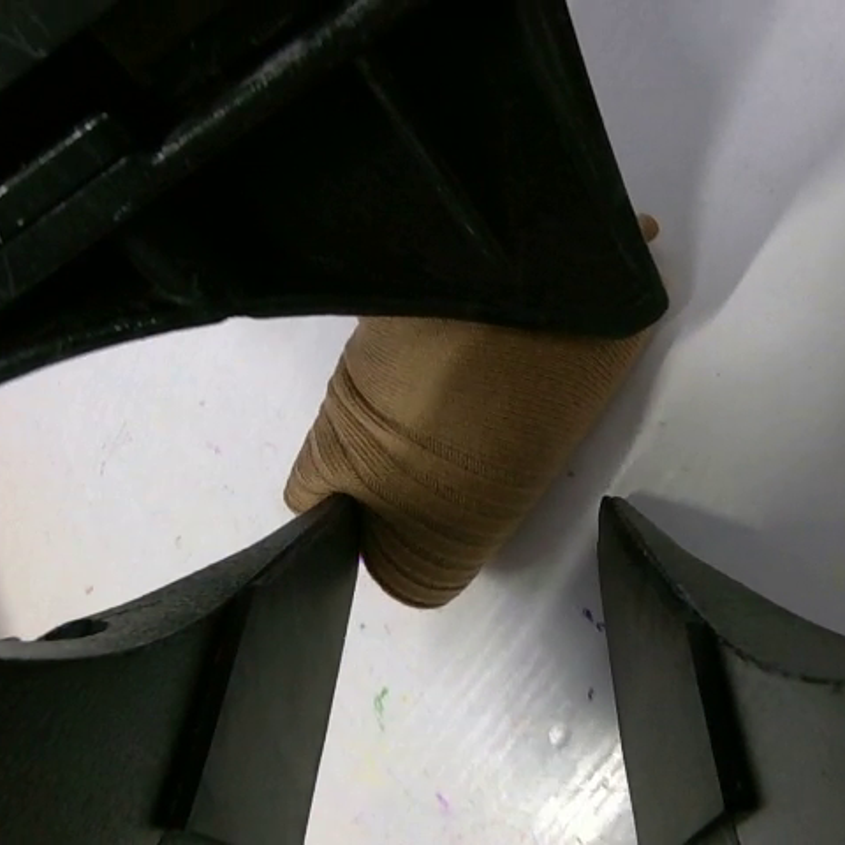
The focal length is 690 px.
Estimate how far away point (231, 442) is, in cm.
23.6
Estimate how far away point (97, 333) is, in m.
0.093
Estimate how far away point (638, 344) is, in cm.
14.5
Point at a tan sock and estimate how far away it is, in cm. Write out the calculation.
Pixel: (451, 421)
Opposite edges: (347, 347), (547, 484)
Size in the image = √((547 − 347)² + (484 − 347)²) = 242 px
Actual size ≈ 5.1 cm
Distance from the camera = focal length × actual size ÷ size in the image = 690 × 5.1 ÷ 242 = 14.5 cm
